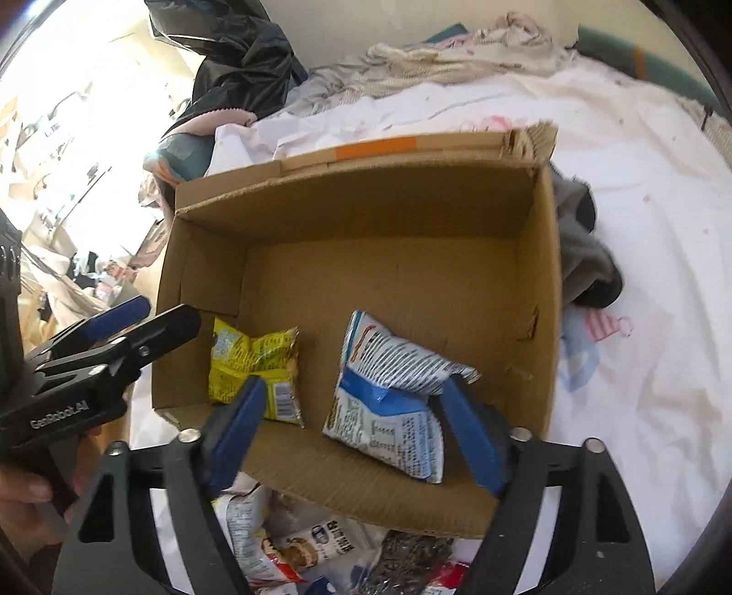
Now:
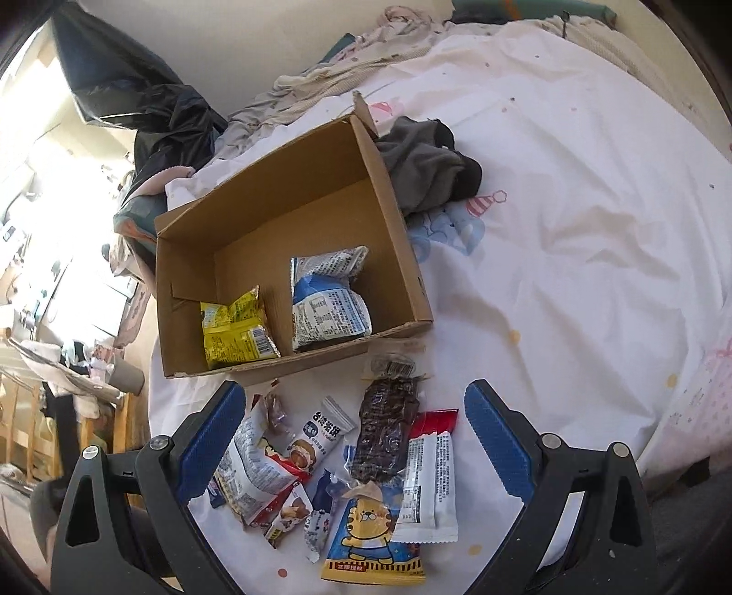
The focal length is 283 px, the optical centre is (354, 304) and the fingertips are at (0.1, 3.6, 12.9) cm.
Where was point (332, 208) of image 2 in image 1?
[434, 261]
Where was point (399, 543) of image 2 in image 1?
out of view
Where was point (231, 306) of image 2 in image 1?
[254, 343]
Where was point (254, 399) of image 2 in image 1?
[258, 483]
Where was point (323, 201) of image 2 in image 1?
[423, 244]
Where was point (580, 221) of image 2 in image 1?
[682, 396]
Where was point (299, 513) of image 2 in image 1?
out of view
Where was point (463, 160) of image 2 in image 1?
[611, 268]
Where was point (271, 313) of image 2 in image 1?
[306, 368]
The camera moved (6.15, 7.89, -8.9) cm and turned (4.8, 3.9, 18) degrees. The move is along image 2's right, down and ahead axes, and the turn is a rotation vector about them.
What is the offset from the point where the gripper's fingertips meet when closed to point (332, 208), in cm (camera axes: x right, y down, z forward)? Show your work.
Same point in image 1: (434, 261)
Lens distortion: small
Corrected for the turn = (434, 261) rotated by (-4.8, -3.9, -18) degrees = (400, 266)
Parallax in x = 400 − 332 = 68 px
Pixels from centre = 400 − 354 = 46 px
Depth = (focal length × move right − pixels from centre × move ahead) / parallax = (283 × 6.15 − 46 × (-8.9)) / 68 = (1740.45 − (-409.4)) / 68 = 2149.85 / 68 = 31.6 cm
Right of the camera ≈ -2.5 cm
Down from the camera ≈ -11.2 cm
From the fingertips = (right, down, depth) − fingertips = (-2.5, -11.2, 31.6) − (0.1, 3.6, 12.9) = (-2.6, -14.8, 18.7) cm
Is that point where the fingertips would close? no
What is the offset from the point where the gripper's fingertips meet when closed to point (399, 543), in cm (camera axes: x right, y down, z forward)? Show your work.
Same point in image 1: out of view, so can't triangulate
Depth by eye ≈ 14.0 cm
Right of the camera ≈ 3.1 cm
Down from the camera ≈ 16.3 cm
From the fingertips = (right, down, depth) − fingertips = (3.1, 16.3, 14.0) − (0.1, 3.6, 12.9) = (3.0, 12.7, 1.1) cm
Is that point where the fingertips would close? no
